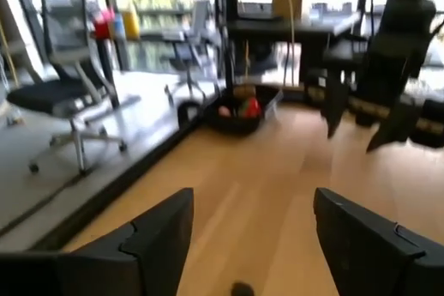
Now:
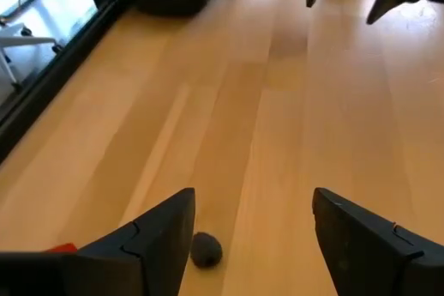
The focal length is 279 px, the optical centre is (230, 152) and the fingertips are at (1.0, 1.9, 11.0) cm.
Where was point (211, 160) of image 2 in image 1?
[251, 235]
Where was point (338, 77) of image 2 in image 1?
[353, 190]
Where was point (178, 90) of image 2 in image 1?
[231, 185]
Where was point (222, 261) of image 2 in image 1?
out of view
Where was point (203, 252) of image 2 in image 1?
[239, 295]
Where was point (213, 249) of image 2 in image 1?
[248, 293]
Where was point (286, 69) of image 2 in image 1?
[313, 180]
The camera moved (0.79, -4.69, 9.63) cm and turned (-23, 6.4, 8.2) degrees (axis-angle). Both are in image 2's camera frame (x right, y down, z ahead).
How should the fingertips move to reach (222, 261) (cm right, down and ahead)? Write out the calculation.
In image 1: out of view, so can't triangulate
Depth ≈ 20.1 cm
Right of the camera = (x - centre x) · depth / focal length = (222 - 230) · 20.1 / 279 = -0.6 cm
Down from the camera = (y - centre y) · depth / focal length = (261 - 152) · 20.1 / 279 = 7.9 cm
Offset = (right, down, depth) - fingertips = (-0.6, 7.9, 20.1) - (1.0, 1.9, 11.0) = (-1.6, 6.0, 9.1) cm
Would closing now pinch that exact spot? no
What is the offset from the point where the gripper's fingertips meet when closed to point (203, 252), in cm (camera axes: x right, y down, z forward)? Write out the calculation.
In image 1: (239, 295)
Lens distortion: small
With the camera's turn undone = (239, 295) rotated by (23, -6.4, -8.2) degrees = (219, 172)
Parallax in y = 172 - 252 = -80 px
Pixels from centre = 172 - 152 = 20 px
Depth = (focal length · move down - pixels from centre · move ahead) / parallax = (279 · (-4.69) - 20 · 9.63) / (-80) = (-1308.51 - 192.6) / (-80) = -1501.11 / (-80) = 18.8 cm
Right of the camera = (x - centre x) · depth / focal length = (203 - 230) · 18.8 / 279 = -1.8 cm
Down from the camera = (y - centre y) · depth / focal length = (252 - 152) · 18.8 / 279 = 6.7 cm
Offset = (right, down, depth) - fingertips = (-1.8, 6.7, 18.8) - (1.0, 1.9, 11.0) = (-2.8, 4.8, 7.8) cm
Would closing now pinch that exact spot? no
